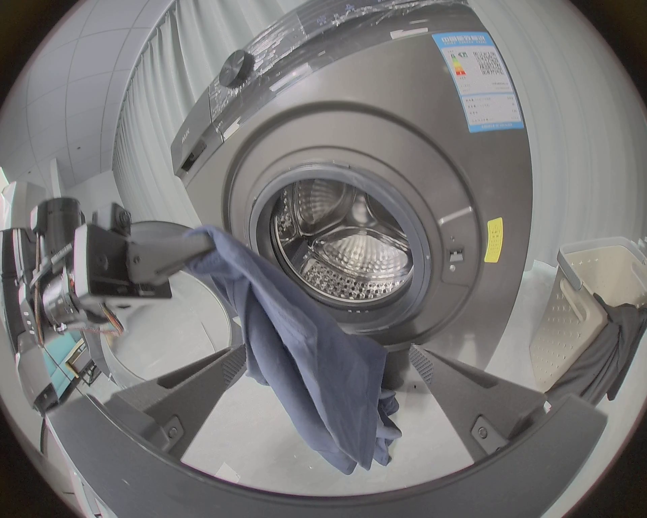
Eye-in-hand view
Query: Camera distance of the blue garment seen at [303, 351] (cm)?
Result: 10.9 cm.
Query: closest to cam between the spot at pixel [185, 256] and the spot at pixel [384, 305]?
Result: The spot at pixel [185, 256].
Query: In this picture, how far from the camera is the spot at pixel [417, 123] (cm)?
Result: 13.2 cm.
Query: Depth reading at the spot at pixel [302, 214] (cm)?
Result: 59.6 cm.
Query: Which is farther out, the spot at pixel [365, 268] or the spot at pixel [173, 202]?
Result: The spot at pixel [173, 202].
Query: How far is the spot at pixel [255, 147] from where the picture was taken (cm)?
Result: 22.2 cm.
